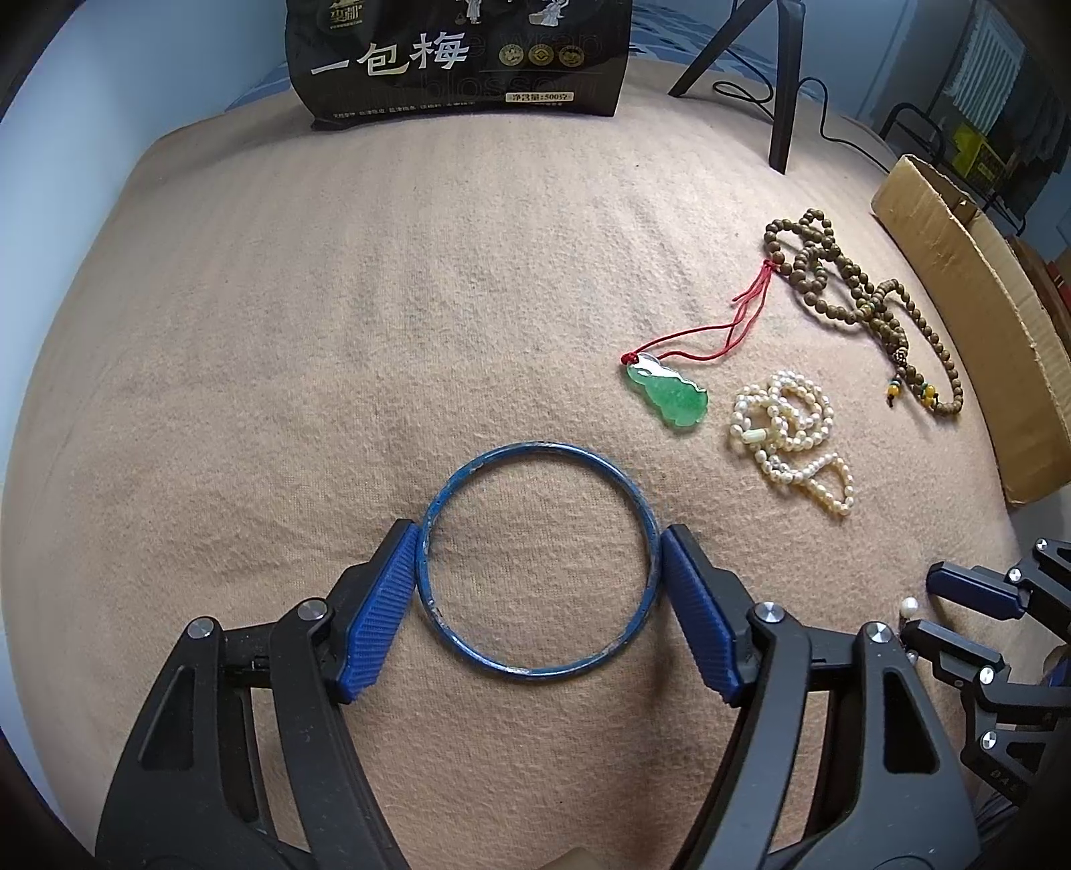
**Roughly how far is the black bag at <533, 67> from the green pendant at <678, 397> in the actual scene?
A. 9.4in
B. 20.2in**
A. 9.4in

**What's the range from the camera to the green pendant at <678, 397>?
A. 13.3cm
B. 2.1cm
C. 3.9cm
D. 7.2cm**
A. 13.3cm

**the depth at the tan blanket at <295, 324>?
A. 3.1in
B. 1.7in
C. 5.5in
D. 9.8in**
C. 5.5in

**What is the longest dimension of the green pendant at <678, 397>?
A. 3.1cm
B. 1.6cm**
A. 3.1cm

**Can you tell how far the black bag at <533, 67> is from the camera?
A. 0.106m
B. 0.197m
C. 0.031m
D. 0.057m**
B. 0.197m

